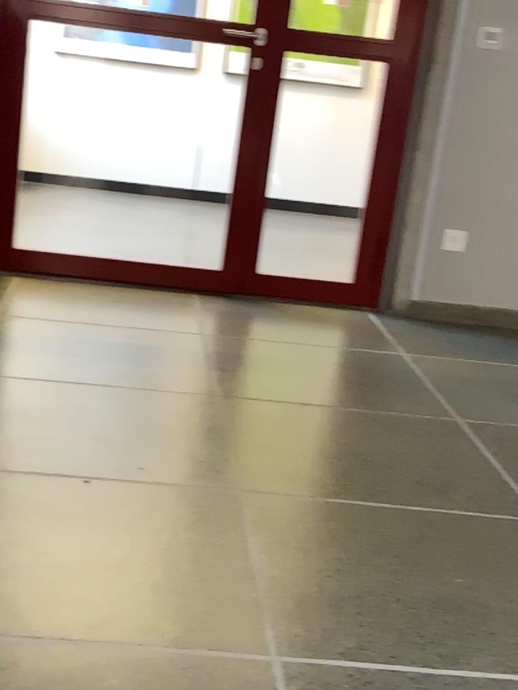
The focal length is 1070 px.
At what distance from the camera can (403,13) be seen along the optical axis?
421 centimetres

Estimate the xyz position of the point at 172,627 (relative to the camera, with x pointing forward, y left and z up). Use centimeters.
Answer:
(188, 15, -49)

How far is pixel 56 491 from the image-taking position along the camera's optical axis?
235 cm

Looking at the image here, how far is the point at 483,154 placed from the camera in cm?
437

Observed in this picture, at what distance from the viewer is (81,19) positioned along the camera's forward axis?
4144 mm

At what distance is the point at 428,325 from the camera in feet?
14.1

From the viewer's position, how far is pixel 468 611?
208 centimetres

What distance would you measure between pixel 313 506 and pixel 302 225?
101 inches

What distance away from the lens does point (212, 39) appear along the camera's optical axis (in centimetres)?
415

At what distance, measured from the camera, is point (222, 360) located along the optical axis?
3.47 m

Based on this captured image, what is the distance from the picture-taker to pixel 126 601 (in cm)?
194

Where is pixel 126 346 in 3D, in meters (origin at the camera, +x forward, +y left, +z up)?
(3.49, 0.43, 0.00)

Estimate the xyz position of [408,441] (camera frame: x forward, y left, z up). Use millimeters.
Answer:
(2977, -407, -262)
